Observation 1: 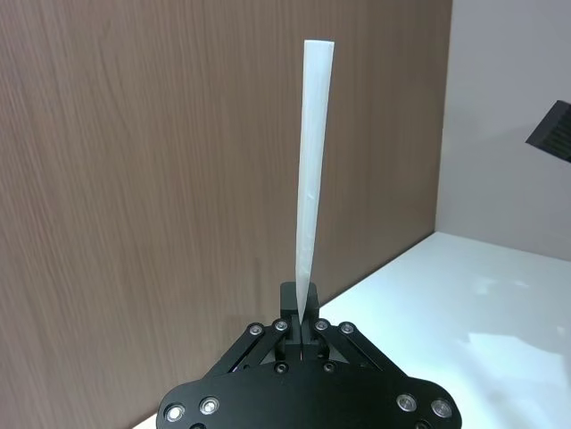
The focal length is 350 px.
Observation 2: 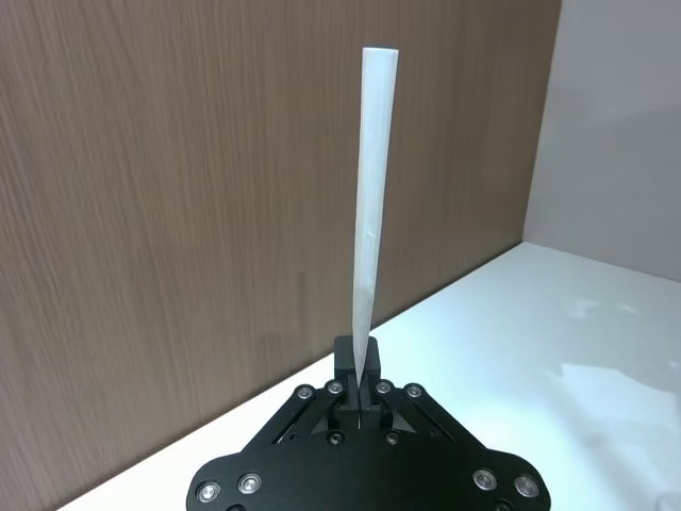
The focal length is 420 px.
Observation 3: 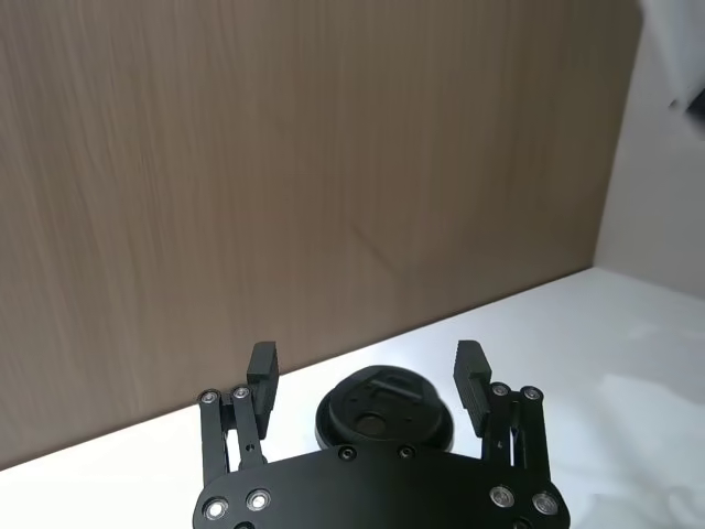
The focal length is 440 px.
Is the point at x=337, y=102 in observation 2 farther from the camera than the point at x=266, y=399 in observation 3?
yes
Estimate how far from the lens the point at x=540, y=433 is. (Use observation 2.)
378mm
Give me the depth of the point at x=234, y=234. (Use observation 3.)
407mm
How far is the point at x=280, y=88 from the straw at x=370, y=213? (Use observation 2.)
245mm
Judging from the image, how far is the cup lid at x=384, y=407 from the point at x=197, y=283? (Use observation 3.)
221mm
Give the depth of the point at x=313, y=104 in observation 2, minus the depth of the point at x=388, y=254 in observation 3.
-153mm
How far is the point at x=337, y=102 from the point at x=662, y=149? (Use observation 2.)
519mm
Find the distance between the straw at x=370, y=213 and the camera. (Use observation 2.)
138mm
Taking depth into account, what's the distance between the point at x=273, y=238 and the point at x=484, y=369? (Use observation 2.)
273mm
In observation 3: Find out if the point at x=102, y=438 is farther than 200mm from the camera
yes
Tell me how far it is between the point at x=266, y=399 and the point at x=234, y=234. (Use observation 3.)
267mm
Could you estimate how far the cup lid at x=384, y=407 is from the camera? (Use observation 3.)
275mm
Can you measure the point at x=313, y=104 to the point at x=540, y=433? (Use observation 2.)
360mm
